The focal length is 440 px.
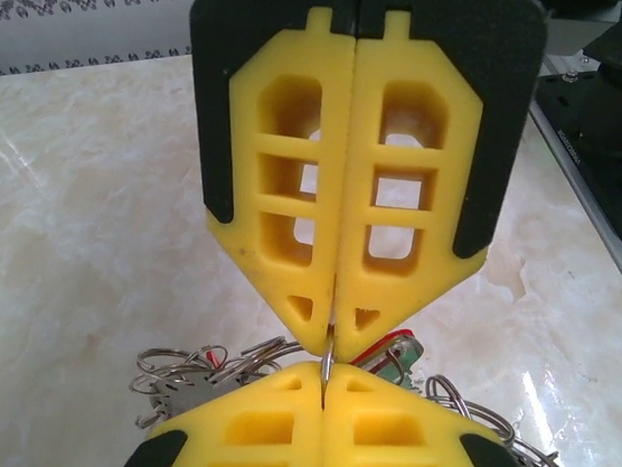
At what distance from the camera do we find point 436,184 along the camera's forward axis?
0.072 metres

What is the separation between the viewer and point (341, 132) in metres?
0.071

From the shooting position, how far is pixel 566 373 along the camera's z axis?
0.821 ft

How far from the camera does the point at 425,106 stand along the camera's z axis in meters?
0.073

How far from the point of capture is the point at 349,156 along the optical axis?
0.073 metres

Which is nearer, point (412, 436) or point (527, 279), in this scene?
point (412, 436)

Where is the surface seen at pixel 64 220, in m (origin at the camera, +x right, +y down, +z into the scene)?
(-0.212, -0.012, 0.380)

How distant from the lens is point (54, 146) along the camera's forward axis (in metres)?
0.452

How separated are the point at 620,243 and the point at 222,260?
0.285m

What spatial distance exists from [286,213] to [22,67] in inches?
28.95

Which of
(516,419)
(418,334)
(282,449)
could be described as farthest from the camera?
(418,334)

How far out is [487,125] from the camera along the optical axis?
0.067 meters

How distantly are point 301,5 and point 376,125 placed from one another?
0.021m

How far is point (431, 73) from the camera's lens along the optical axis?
0.214ft

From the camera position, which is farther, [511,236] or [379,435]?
[511,236]

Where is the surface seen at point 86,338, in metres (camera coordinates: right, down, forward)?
(-0.153, 0.072, 0.303)

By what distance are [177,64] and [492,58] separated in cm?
53.6
